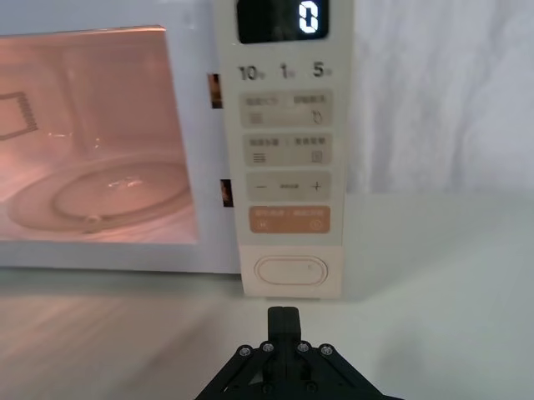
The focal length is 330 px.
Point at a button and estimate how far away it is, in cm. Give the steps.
Pixel: (289, 271)
Edges: (254, 270), (327, 270)
Size in the image = 327 - 254 = 73 px
Physical size: about 6.0 cm
Distance from the camera = focal length * physical size / size in the image = 330 * 6.0 / 73 = 27.1 cm
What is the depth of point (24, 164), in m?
0.39
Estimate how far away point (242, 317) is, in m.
0.28
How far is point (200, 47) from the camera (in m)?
0.21
